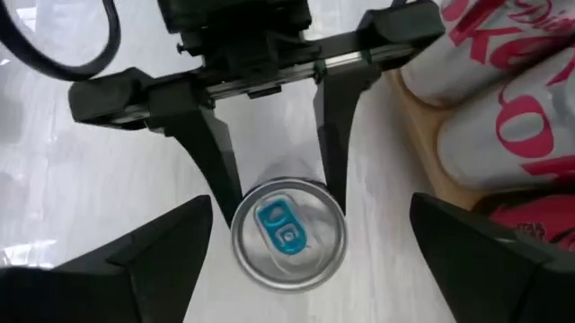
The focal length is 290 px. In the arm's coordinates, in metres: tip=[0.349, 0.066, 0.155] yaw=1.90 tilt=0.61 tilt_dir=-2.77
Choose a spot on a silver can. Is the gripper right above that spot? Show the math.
Silver can: at (288, 223)
Spot straight below the gripper: (311, 217)
Gap right in the image: about -0.010 m
Gap up in the image: about -0.003 m
Image right, in the arm's axes = (cos(yaw), sin(yaw)) = (cos(1.90), sin(1.90)) = (-0.323, 0.946)
Image up, in the arm's axes = (-sin(yaw), cos(yaw)) = (-0.946, -0.323)
Move = gap right * image right + gap up * image up = -0.010 * (-0.323, 0.946) + (-0.003) * (-0.946, -0.323) = (0.006, -0.008) m
New position = tip + move = (0.349, 0.066) + (0.006, -0.008) = (0.355, 0.058) m
Distance to move = sqrt(0.006^2 + (-0.008)^2) = 0.010 m
Lined up (within 0.02 m)? 0.010 < 0.02, so yes
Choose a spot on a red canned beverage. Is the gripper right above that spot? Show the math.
Red canned beverage: at (504, 32)
Spot straight below the gripper: (311, 217)
Gap right in the image: about 0.102 m
Gap up in the image: about 0.093 m
Image right, in the arm's axes = (cos(yaw), sin(yaw)) = (cos(1.90), sin(1.90)) = (-0.323, 0.946)
Image up, in the arm's axes = (-sin(yaw), cos(yaw)) = (-0.946, -0.323)
Move = gap right * image right + gap up * image up = 0.102 * (-0.323, 0.946) + 0.093 * (-0.946, -0.323) = (-0.121, 0.066) m
New position = tip + move = (0.349, 0.066) + (-0.121, 0.066) = (0.228, 0.132) m
Distance to move = sqrt((-0.121)^2 + 0.066^2) = 0.138 m
Lined up (within 0.02 m)? 0.138 >= 0.02, so no
